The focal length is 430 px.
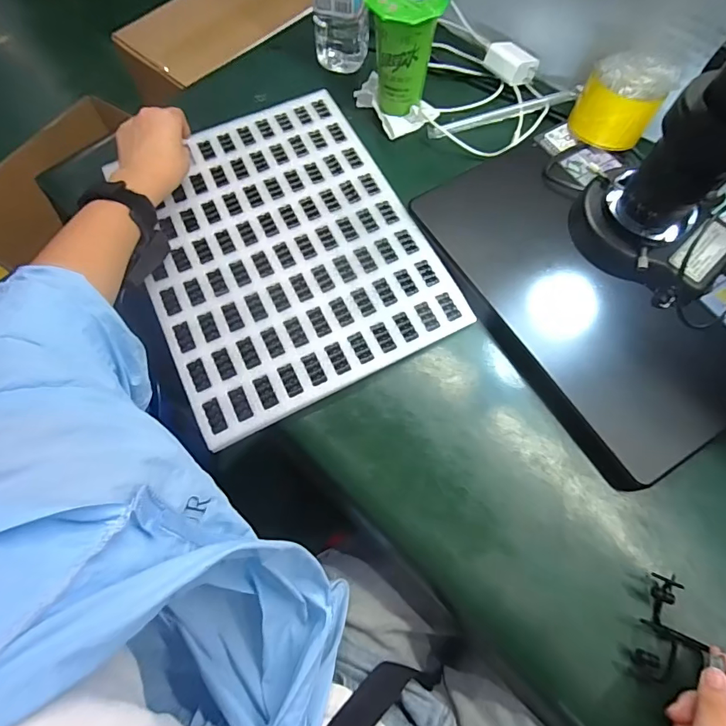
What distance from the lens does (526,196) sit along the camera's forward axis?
49.2 cm

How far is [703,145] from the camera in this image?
0.855 ft

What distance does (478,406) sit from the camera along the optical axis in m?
0.42

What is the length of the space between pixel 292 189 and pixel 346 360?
0.23 meters

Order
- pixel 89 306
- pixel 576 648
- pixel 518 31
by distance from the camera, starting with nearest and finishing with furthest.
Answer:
pixel 89 306 < pixel 576 648 < pixel 518 31

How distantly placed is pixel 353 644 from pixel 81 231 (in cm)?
45.2

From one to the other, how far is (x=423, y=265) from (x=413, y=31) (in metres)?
0.25

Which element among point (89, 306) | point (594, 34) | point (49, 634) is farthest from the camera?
point (594, 34)

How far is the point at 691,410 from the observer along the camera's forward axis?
40.2 cm

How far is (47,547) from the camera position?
6.99 inches

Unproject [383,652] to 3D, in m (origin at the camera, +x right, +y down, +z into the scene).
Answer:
(0.021, 0.294, 0.437)

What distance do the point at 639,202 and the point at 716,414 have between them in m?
0.23

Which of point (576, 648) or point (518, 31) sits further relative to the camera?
point (518, 31)

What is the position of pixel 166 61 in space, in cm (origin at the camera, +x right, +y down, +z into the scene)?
(-37.6, -57.6, 82.3)

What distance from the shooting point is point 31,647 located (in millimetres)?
143

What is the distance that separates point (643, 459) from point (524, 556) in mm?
140

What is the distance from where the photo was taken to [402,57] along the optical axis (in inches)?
19.46

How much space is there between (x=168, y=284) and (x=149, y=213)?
7.9 cm

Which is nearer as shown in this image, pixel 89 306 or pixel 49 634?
pixel 49 634

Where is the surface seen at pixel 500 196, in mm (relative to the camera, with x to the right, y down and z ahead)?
(159, -192, 497)

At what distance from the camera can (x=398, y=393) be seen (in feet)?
1.43

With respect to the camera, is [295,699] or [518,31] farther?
[518,31]

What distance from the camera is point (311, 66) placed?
622 mm
